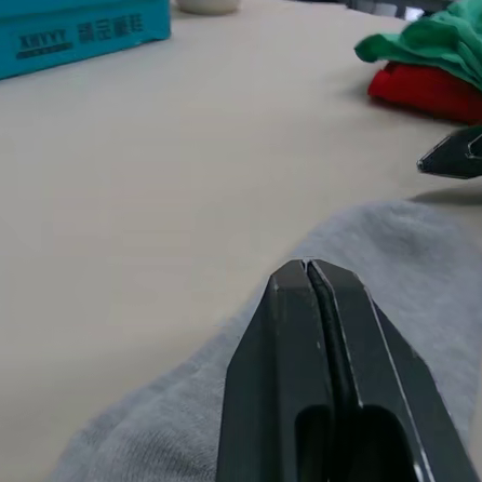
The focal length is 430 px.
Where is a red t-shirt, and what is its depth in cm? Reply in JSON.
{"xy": [432, 88], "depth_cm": 32.7}
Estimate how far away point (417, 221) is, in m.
0.18
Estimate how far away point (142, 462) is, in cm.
9.2
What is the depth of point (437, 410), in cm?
5.9
